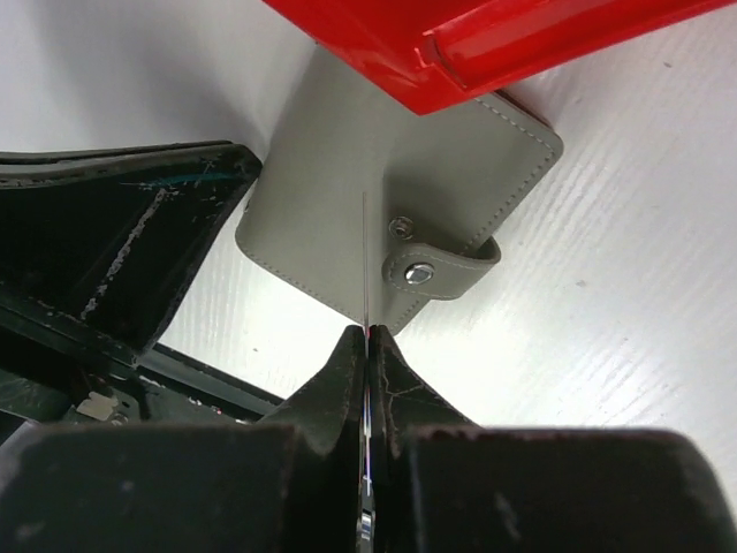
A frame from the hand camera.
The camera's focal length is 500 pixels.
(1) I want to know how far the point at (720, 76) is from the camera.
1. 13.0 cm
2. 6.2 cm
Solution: 1
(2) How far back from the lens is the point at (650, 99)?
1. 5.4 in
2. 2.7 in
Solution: 1
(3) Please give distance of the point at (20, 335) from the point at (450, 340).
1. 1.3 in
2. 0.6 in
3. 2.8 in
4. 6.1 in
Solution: 4
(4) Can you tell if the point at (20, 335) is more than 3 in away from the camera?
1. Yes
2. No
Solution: 1
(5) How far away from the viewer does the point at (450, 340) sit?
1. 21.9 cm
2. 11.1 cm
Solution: 1
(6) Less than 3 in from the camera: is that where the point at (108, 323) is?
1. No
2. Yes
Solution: 1
